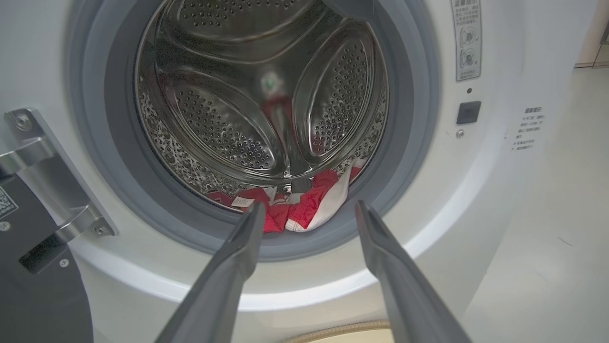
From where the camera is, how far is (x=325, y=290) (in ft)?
1.142

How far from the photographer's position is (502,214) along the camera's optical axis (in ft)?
0.957

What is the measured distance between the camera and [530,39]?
0.182 metres

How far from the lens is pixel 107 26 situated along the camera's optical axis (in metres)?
0.167

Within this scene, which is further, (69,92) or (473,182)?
(473,182)

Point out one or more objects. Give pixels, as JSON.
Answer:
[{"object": "clothes", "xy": [304, 212]}, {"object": "dark washing machine door", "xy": [33, 305]}]

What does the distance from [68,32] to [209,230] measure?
219 mm

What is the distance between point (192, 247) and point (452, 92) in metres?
0.333

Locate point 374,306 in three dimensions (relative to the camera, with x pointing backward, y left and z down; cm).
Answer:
(-38.5, -11.6, 20.5)

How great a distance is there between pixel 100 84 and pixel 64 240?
0.496 ft

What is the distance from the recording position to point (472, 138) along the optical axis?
23.7 centimetres

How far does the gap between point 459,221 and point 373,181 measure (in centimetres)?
13.0

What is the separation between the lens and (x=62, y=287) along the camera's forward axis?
0.659 feet

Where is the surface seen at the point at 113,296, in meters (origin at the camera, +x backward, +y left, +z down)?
(-0.306, 0.259, 0.154)

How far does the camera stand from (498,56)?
19.8 centimetres

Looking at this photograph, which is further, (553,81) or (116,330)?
(116,330)

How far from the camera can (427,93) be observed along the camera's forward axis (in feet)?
0.706
